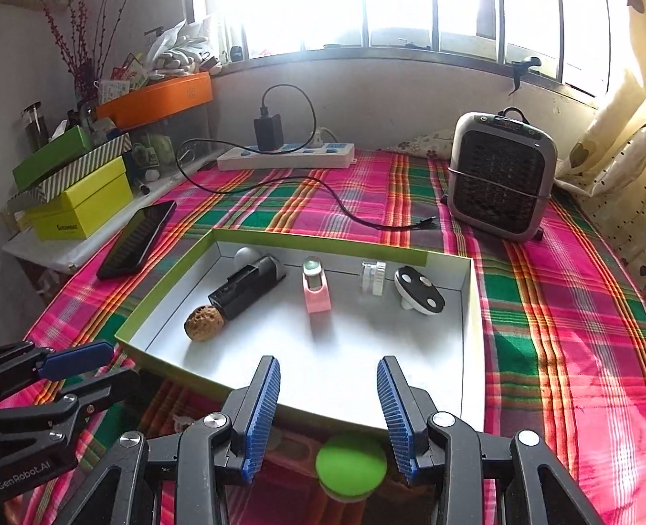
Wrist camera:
[request] How far does the camera sit from pixel x=180, y=339?
[reply] approx. 0.208 m
[request] Along the viewing direction, how far away is pixel x=450, y=189?
[reply] approx. 0.308 m
[request] Which one is less deep in the scene, pixel x=113, y=248 or pixel x=408, y=150?
[reply] pixel x=113, y=248
